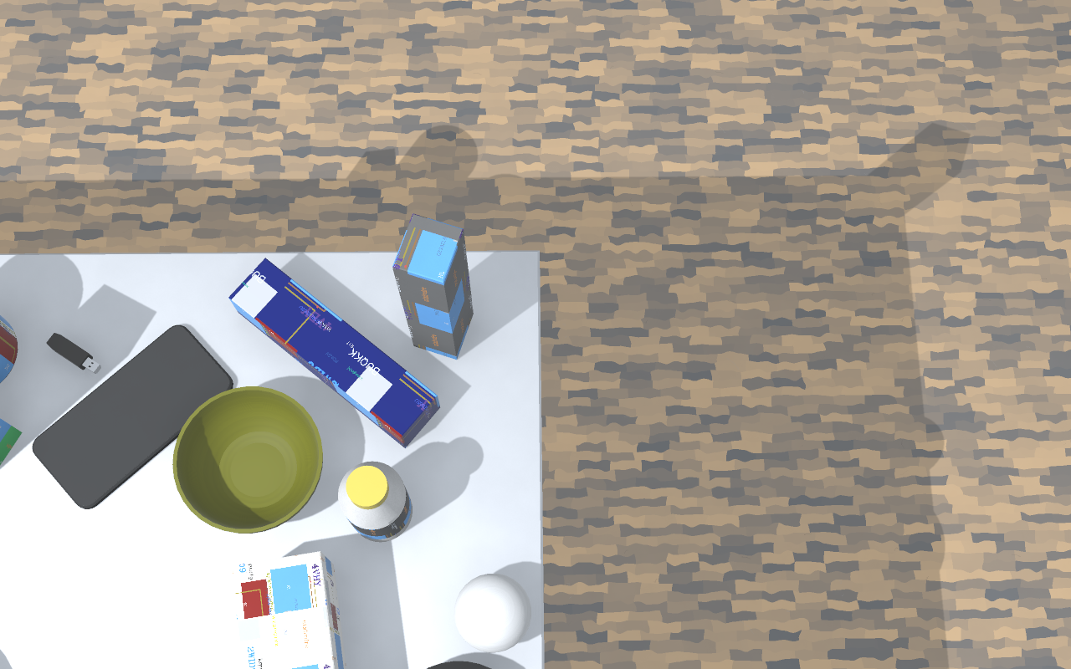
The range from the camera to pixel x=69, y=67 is 218.9 cm.
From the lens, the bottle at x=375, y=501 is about 97.5 cm away.
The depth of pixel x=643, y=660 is 191.7 cm.
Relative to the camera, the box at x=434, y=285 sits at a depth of 94.6 cm.
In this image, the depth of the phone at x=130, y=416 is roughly 109.2 cm.
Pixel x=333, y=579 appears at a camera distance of 104.8 cm.
